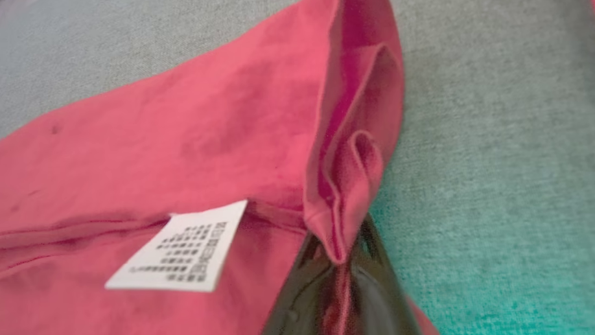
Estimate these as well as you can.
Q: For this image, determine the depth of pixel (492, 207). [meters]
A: Pixel (492, 207) sits about 0.083m away.
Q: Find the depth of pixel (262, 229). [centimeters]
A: Approximately 10.5cm.
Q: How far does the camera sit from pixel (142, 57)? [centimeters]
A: The depth is 17.9cm.
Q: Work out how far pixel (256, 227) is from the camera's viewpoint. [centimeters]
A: That's 10.6cm.
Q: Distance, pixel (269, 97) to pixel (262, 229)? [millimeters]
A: About 44mm, straight-line.
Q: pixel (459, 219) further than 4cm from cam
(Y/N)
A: Y
